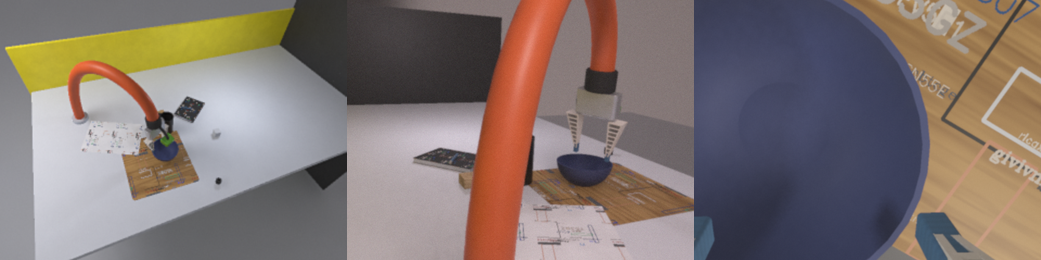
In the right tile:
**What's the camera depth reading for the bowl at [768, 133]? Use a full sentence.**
The distance between the lens and the bowl at [768, 133] is 170 mm.

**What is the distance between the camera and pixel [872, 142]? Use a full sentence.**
Pixel [872, 142] appears at a camera distance of 162 mm.

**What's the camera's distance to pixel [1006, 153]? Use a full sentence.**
The estimated depth of pixel [1006, 153] from the camera is 190 mm.

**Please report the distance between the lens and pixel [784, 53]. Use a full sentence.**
The image puts pixel [784, 53] at a depth of 155 mm.

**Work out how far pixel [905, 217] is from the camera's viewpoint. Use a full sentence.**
The distance between the lens and pixel [905, 217] is 132 mm.

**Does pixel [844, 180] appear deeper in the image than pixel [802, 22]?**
Yes.

